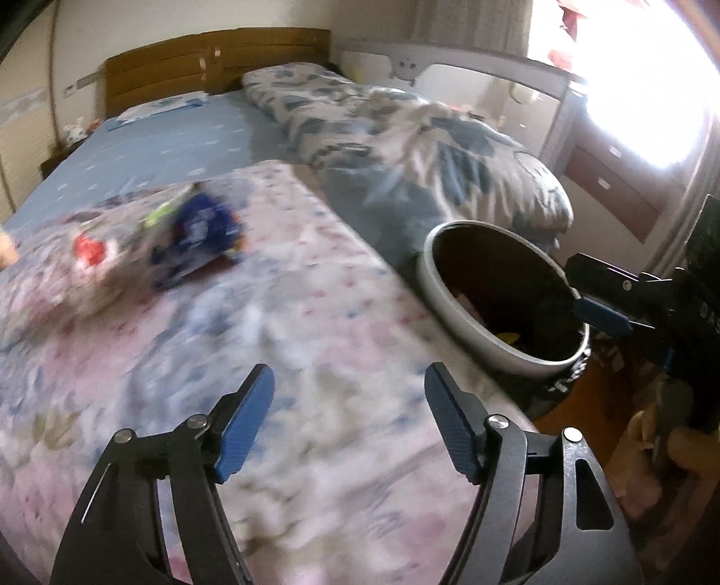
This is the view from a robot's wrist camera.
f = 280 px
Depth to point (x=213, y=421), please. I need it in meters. I'd estimate 0.072 meters.
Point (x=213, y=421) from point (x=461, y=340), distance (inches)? About 7.0 inches apart.
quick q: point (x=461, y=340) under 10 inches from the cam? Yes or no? yes
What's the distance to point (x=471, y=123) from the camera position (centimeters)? Roughly 55.1 centimeters from the viewpoint.
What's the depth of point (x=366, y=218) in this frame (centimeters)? Point (x=366, y=218) sits about 34.6 centimeters away.
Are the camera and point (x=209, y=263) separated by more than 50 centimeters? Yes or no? no
